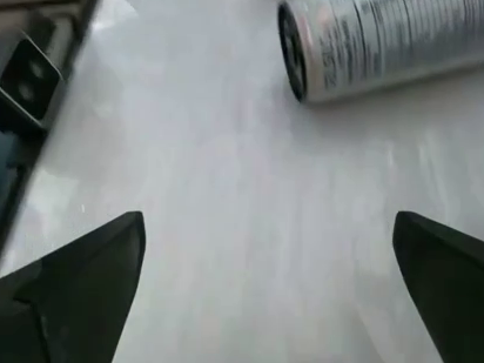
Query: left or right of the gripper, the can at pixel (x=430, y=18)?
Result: right
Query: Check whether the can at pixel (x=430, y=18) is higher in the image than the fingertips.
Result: yes
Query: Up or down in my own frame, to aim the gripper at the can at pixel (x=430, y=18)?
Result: up
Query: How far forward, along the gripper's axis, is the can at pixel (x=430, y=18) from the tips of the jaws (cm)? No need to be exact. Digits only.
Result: 9
